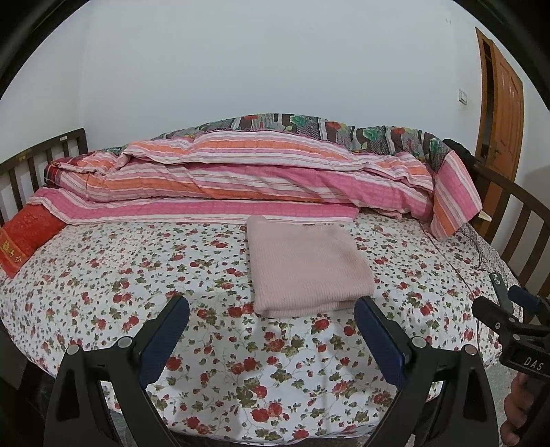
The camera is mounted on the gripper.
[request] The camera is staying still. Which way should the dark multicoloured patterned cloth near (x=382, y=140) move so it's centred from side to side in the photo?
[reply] left
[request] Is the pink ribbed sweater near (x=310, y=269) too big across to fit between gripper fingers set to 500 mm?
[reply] no
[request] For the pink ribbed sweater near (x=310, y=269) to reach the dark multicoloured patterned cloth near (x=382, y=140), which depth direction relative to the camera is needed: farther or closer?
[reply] farther
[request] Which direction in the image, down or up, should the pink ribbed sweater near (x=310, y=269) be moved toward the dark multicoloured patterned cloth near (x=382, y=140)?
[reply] up
